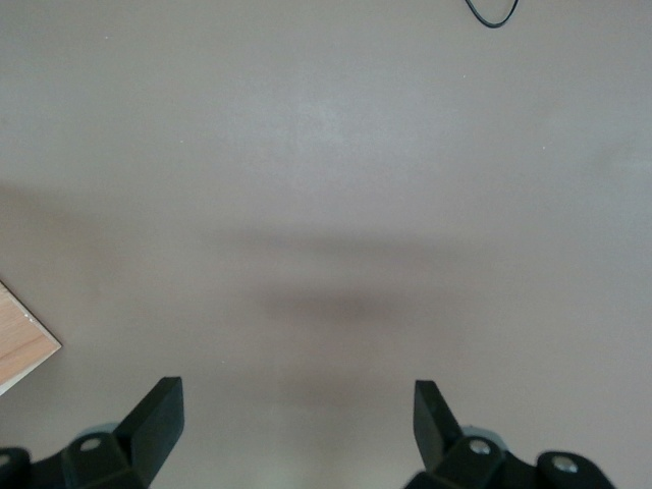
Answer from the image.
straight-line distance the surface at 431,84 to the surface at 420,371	42.3cm.
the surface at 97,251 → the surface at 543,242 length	64.4cm.
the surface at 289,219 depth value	57.8cm.
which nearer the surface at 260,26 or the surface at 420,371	The surface at 260,26.
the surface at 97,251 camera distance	58.8cm.
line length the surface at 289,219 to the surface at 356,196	10.0cm.
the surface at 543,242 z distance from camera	58.5cm.
